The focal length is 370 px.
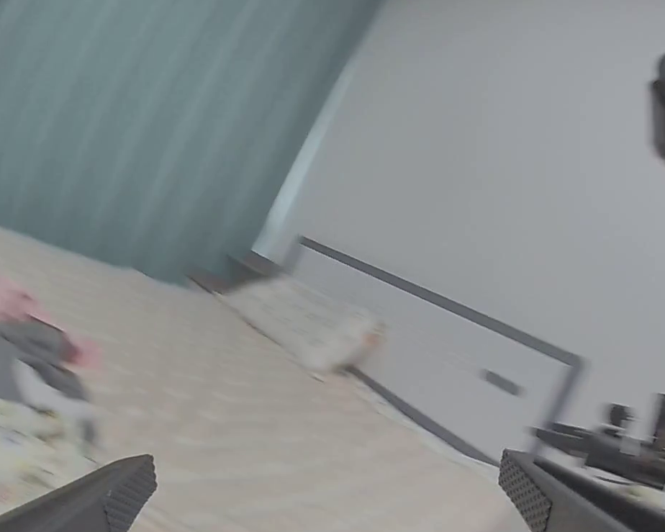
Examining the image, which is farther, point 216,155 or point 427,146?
point 216,155

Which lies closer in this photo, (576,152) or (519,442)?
(519,442)

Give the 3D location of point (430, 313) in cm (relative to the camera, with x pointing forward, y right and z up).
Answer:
(140.4, 37.8, -18.2)

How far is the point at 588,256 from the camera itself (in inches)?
47.02

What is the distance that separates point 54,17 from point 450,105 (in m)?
1.793

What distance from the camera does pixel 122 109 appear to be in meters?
1.460

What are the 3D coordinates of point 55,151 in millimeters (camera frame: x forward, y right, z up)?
(1312, -1168, 491)

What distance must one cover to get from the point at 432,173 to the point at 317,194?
637 millimetres

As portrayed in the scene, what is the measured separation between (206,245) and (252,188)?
424 mm

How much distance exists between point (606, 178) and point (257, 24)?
5.906ft

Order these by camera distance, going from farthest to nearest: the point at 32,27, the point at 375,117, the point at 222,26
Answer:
1. the point at 375,117
2. the point at 222,26
3. the point at 32,27

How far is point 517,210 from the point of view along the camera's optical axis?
1378 mm

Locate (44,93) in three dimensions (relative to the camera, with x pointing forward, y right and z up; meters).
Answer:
(1.193, -1.158, 0.709)

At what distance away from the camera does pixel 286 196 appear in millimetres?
2133

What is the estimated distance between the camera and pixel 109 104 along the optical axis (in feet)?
4.619

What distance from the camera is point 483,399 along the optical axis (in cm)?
119.1

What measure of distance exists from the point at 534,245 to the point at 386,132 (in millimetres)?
954

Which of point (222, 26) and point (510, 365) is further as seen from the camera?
point (222, 26)

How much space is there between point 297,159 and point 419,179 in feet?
2.836

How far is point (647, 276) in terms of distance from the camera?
1.059m

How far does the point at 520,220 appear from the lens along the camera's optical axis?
1.361m

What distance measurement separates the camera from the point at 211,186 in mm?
1934

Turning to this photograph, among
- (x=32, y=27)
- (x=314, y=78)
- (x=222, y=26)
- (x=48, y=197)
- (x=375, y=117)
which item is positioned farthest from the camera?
(x=314, y=78)
